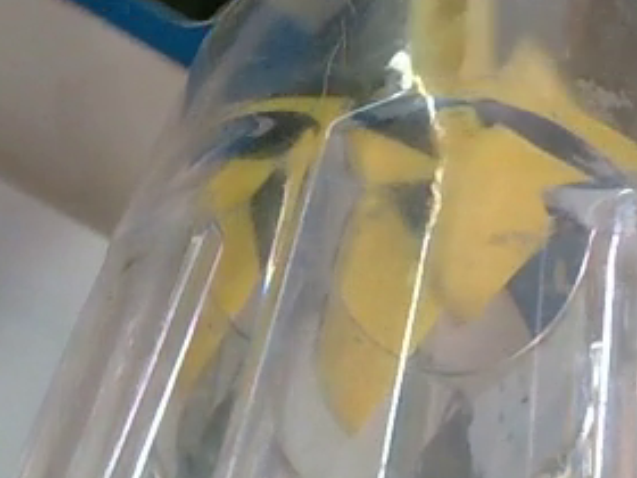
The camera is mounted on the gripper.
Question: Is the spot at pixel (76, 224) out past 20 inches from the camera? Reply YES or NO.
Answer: YES

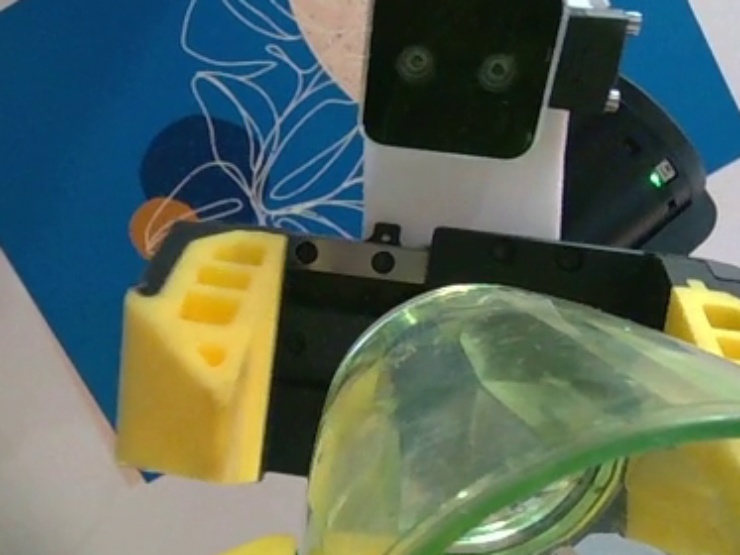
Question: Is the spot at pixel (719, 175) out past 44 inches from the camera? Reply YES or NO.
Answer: NO

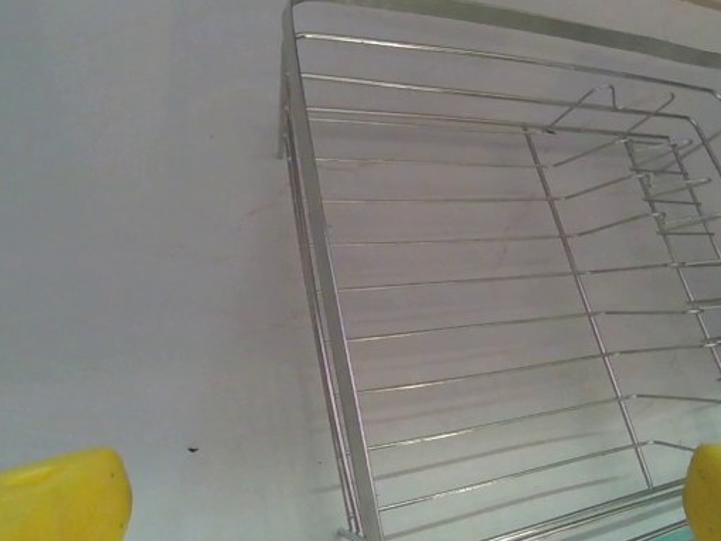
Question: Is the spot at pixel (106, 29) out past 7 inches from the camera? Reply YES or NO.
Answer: YES

